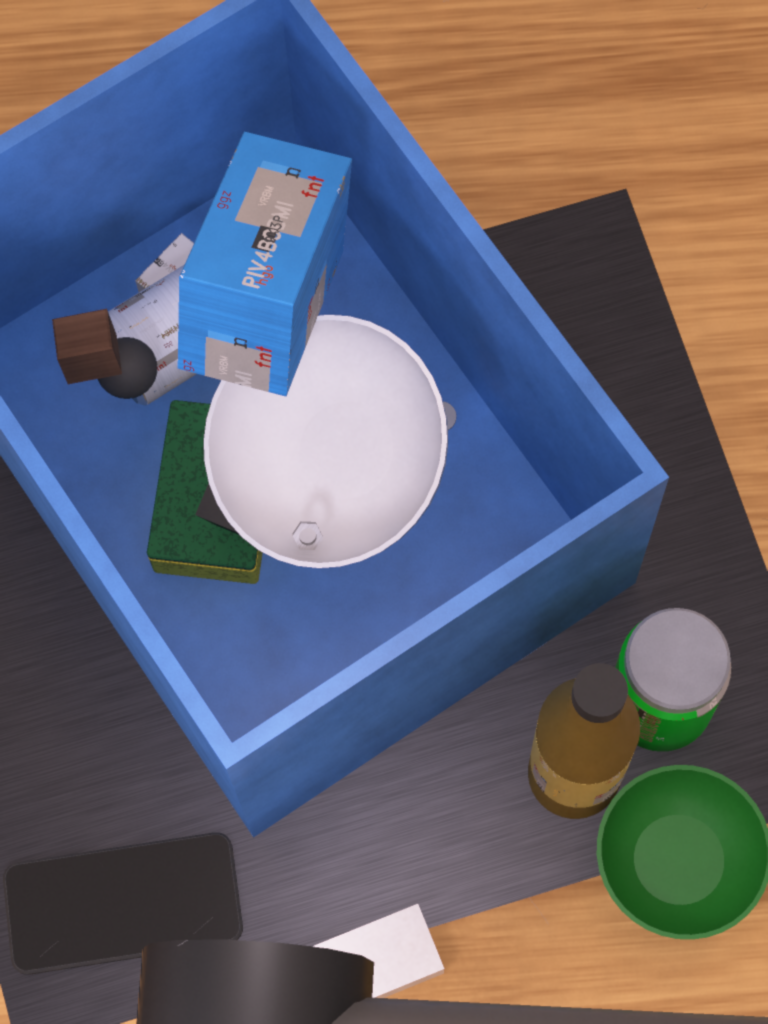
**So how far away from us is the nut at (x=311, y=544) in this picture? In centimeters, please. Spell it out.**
one hundred forty-three centimetres

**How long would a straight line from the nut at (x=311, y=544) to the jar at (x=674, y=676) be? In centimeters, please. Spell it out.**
twenty-three centimetres

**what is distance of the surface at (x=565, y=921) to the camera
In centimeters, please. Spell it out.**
one hundred forty-nine centimetres

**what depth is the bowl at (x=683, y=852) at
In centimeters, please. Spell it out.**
one hundred forty-nine centimetres

